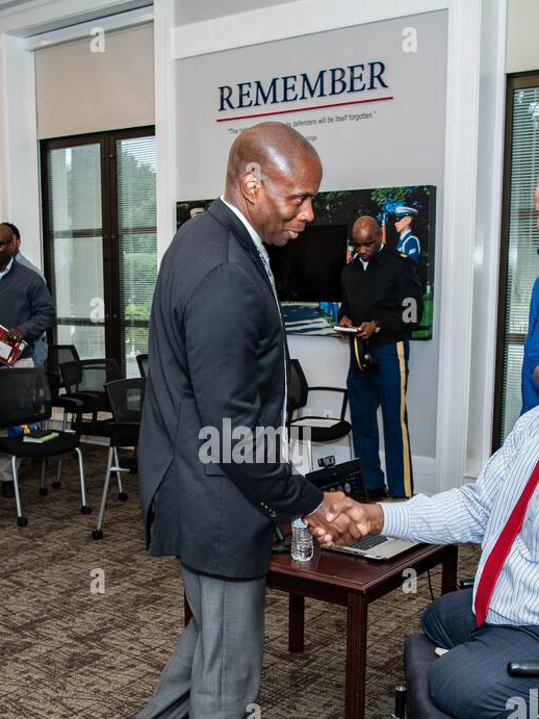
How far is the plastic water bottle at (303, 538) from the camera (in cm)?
322.1
